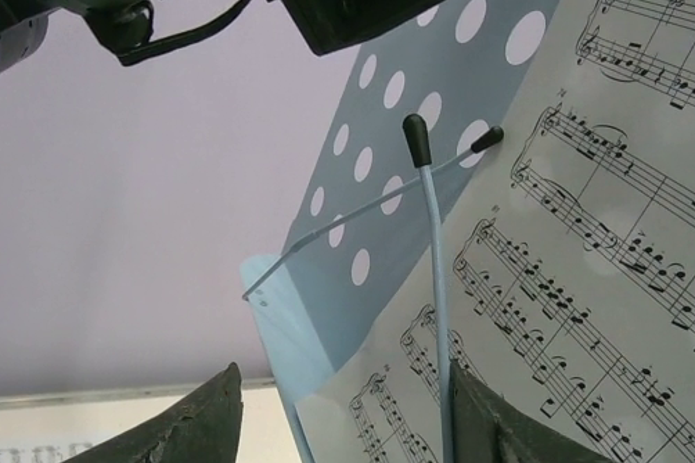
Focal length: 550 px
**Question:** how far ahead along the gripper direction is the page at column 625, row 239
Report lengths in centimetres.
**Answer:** ~3.6 centimetres

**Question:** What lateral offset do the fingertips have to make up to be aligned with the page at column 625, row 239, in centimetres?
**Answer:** right by 8.2 centimetres

